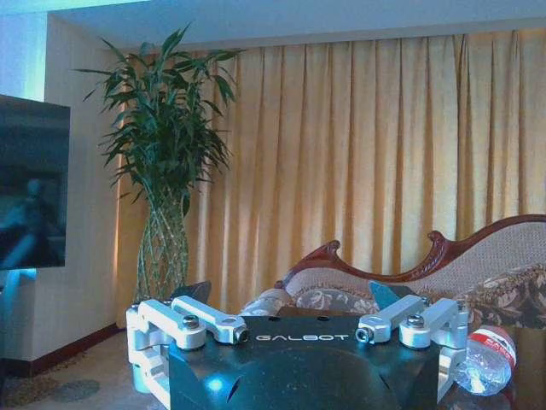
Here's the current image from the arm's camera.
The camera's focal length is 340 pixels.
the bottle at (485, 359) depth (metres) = 0.46
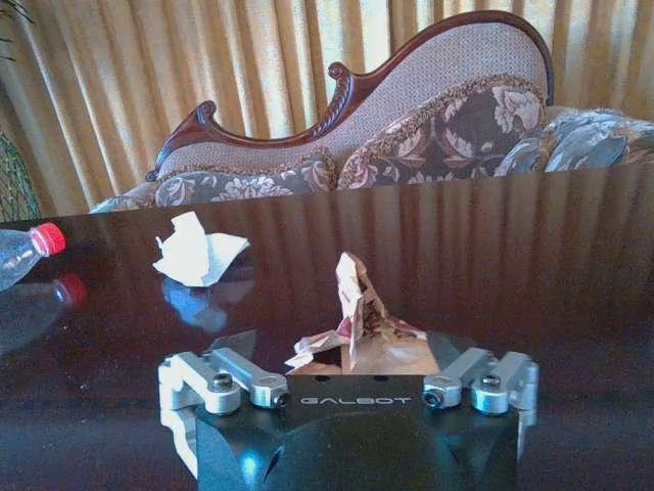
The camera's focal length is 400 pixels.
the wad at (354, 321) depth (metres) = 0.23
